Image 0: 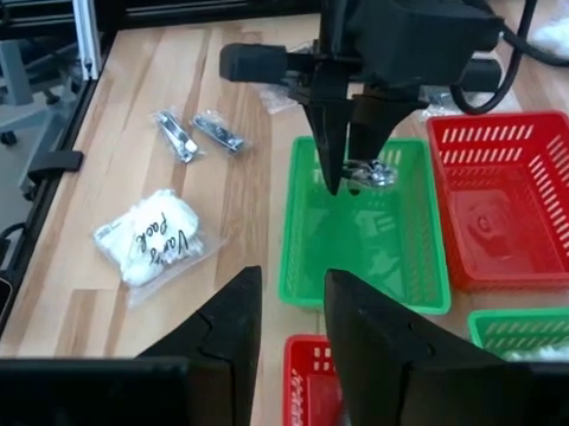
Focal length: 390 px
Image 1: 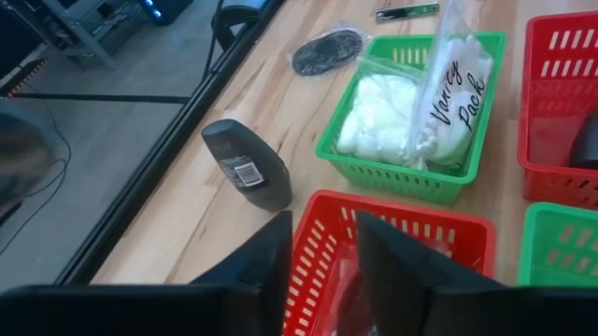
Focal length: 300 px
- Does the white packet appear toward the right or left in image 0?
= left
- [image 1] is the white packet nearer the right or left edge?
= right
